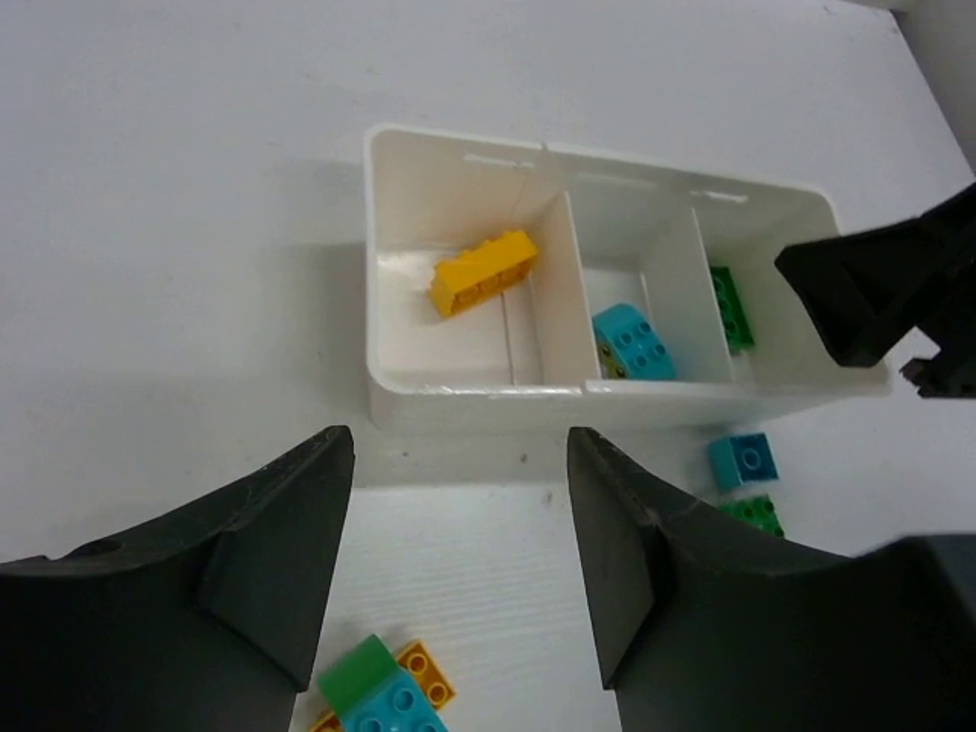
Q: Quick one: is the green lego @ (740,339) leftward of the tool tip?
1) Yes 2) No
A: 2
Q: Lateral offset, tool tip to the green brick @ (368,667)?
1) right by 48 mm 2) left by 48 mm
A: 2
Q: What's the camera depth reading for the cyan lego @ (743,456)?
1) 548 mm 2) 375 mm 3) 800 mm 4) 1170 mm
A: 2
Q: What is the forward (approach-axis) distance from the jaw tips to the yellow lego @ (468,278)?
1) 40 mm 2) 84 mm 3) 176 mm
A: 3
